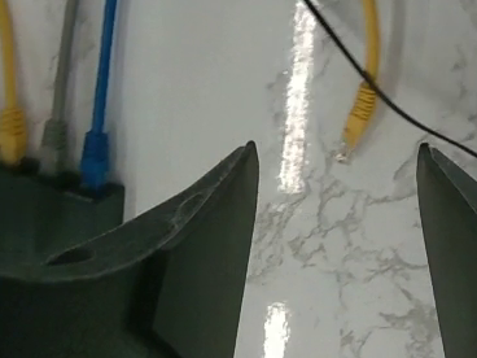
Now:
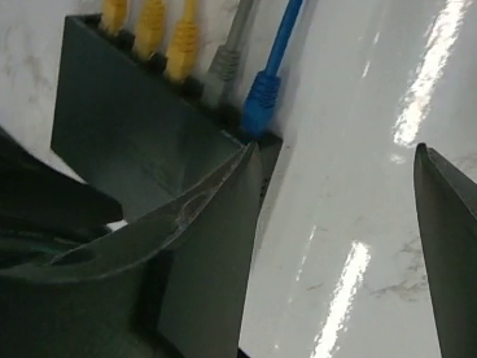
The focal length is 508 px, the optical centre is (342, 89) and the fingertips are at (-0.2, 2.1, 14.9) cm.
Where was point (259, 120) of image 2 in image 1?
[97, 174]
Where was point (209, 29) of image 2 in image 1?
[34, 110]
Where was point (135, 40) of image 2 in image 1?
out of view
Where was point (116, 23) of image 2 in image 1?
out of view
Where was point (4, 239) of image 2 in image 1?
out of view
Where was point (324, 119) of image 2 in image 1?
[155, 157]
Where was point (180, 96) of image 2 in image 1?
[19, 175]
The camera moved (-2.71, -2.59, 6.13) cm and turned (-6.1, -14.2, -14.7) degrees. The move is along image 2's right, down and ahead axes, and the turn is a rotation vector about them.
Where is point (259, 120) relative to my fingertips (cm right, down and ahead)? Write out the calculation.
In image 1: (97, 174)
Lens distortion: small
With the camera's turn undone = (97, 174) rotated by (6.1, 14.2, 14.7) degrees = (233, 71)
Parallax in y = 71 - 120 = -49 px
Pixels from centre = 71 - 89 = -18 px
Depth = (focal length · move down - pixels from centre · move ahead) / parallax = (508 · (-2.59) - (-18) · 6.13) / (-49) = (-1315.72 - (-110.34)) / (-49) = -1205.38 / (-49) = 24.6 cm
Right of the camera = (x - centre x) · depth / focal length = (259 - 342) · 24.6 / 508 = -4.0 cm
Down from the camera = (y - centre y) · depth / focal length = (120 - 89) · 24.6 / 508 = 1.5 cm
Offset = (right, down, depth) - fingertips = (-4.0, 1.5, 24.6) - (-0.2, 2.1, 14.9) = (-3.8, -0.6, 9.7) cm
If I closed now, would that point be between the fingertips? no
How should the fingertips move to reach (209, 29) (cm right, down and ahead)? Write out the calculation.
In image 1: (34, 110)
Lens distortion: small
With the camera's turn undone = (34, 110) rotated by (6.1, 14.2, 14.7) degrees = (194, 1)
Parallax in y = 1 - 29 = -28 px
Pixels from centre = 1 - 89 = -88 px
Depth = (focal length · move down - pixels from centre · move ahead) / parallax = (508 · (-2.59) - (-88) · 6.13) / (-28) = (-1315.72 - (-539.44)) / (-28) = -776.28 / (-28) = 27.7 cm
Right of the camera = (x - centre x) · depth / focal length = (209 - 342) · 27.7 / 508 = -7.3 cm
Down from the camera = (y - centre y) · depth / focal length = (29 - 89) · 27.7 / 508 = -3.3 cm
Offset = (right, down, depth) - fingertips = (-7.3, -3.3, 27.7) - (-0.2, 2.1, 14.9) = (-7.1, -5.4, 12.8) cm
If I closed now, would that point be between the fingertips? no
